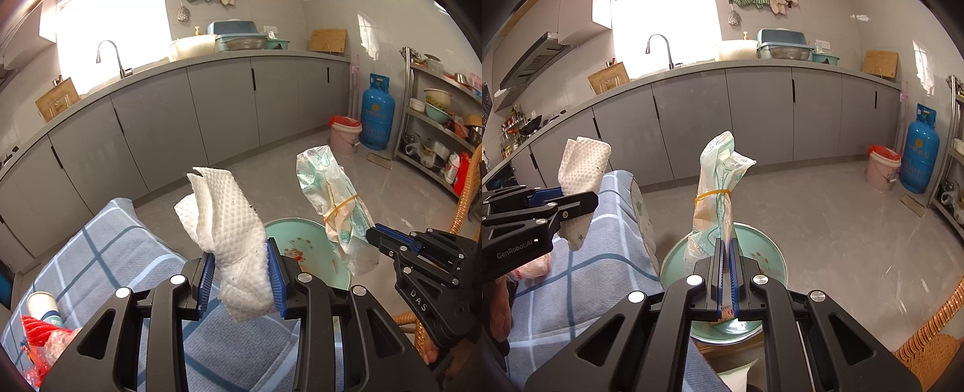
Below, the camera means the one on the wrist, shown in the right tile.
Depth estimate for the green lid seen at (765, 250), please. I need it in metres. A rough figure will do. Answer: 0.34 m.
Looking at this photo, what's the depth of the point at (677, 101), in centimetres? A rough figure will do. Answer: 94 cm.
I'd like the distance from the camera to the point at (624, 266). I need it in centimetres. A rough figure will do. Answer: 21 cm.
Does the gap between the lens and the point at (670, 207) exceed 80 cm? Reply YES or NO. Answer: YES.
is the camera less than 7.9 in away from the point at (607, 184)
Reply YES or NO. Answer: NO.
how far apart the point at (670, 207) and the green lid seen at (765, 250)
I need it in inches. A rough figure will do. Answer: 35 in.
